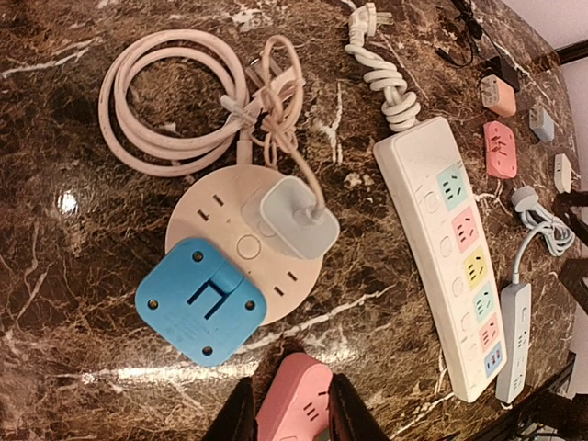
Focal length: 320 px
Suppose the blue plug is moved to where the triangular socket now sits. Which way does it go in the image, left or right?
=> Right
If the gripper needs to retreat from the blue plug, does it go left or right from the camera's viewpoint?
=> Right
